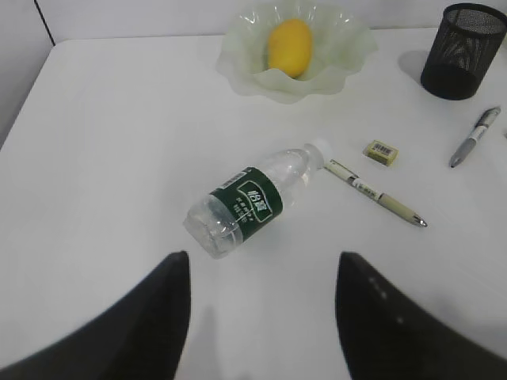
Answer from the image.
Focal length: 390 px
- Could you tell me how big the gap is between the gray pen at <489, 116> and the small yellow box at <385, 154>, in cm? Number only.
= 6.0
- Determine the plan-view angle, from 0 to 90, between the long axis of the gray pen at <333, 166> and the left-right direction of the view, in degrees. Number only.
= 46
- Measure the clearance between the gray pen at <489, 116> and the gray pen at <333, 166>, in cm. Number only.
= 9.3
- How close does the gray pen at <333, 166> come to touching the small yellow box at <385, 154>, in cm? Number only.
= 3.8
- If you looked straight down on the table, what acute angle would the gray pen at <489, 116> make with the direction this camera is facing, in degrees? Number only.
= 42
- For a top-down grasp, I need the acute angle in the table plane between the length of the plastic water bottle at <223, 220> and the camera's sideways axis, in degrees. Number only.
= 44
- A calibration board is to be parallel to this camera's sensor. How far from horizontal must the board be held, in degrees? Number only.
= 38
